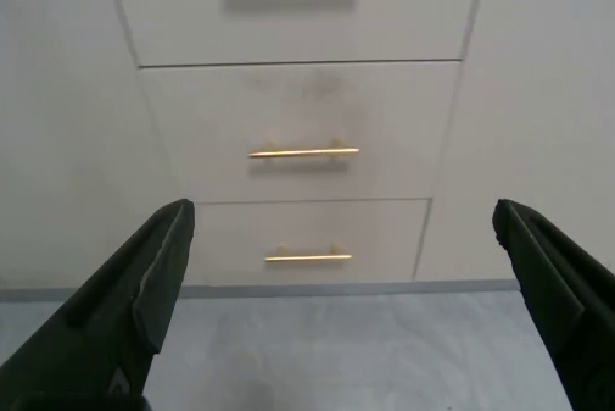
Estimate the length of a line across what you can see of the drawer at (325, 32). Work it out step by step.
Physical size ≈ 39.8 cm
Edge pixels: (130, 32), (464, 32)
Apparent size = 464 - 130 = 334 px
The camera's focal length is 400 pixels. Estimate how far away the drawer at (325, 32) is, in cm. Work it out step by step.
Depth = focal length × physical size / apparent size = 400 × 39.8 / 334 = 47.7 cm
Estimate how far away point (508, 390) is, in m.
0.703
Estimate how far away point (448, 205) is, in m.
0.680
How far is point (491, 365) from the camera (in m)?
0.728
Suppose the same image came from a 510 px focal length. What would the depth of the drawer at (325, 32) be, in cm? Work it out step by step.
Depth = focal length × physical size / apparent size = 510 × 39.8 / 334 = 60.8 cm
